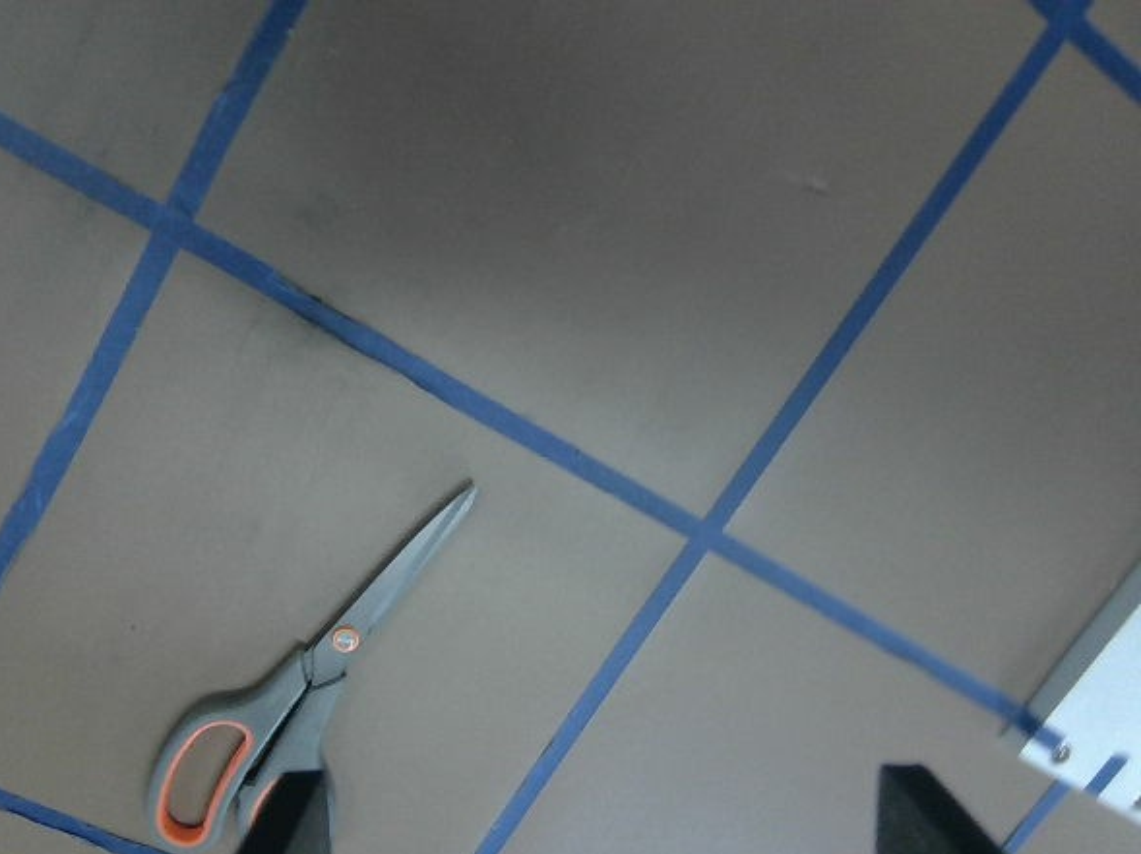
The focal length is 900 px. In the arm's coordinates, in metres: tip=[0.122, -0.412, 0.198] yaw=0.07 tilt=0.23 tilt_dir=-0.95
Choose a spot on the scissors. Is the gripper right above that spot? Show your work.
Scissors: pixel (277, 717)
Going straight down, the gripper lands at: (493, 461)
Gap right in the image: about -0.091 m
Gap up in the image: about -0.101 m
Image right, in the arm's axes = (cos(yaw), sin(yaw)) = (cos(0.07), sin(0.07)) = (0.998, 0.070)
Image up, in the arm's axes = (-sin(yaw), cos(yaw)) = (-0.070, 0.998)
Move = gap right * image right + gap up * image up = -0.091 * (0.998, 0.070) + (-0.101) * (-0.070, 0.998) = (-0.084, -0.107) m
Goal = tip + move = (0.122, -0.412) + (-0.084, -0.107) = (0.038, -0.519) m
Length of the move = sqrt((-0.084)^2 + (-0.107)^2) = 0.136 m
Lined up (within 0.02 m)? 0.136 >= 0.02, so no
